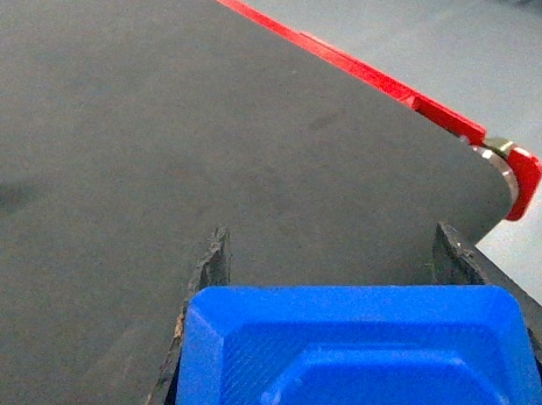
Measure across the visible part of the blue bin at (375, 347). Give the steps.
Physical span: about 4.7 cm
Opposite edges: (183, 347), (530, 347)
Span in pixels = 530 - 183 = 347 px
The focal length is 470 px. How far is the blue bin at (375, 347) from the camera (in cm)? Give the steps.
Distance from the camera = focal length * physical span / span in pixels = 470 * 4.7 / 347 = 6.4 cm
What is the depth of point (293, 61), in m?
0.677
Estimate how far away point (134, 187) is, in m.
0.482
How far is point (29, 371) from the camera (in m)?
0.339
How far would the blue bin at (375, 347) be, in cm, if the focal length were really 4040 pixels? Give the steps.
Distance from the camera = focal length * physical span / span in pixels = 4040 * 4.7 / 347 = 54.7 cm
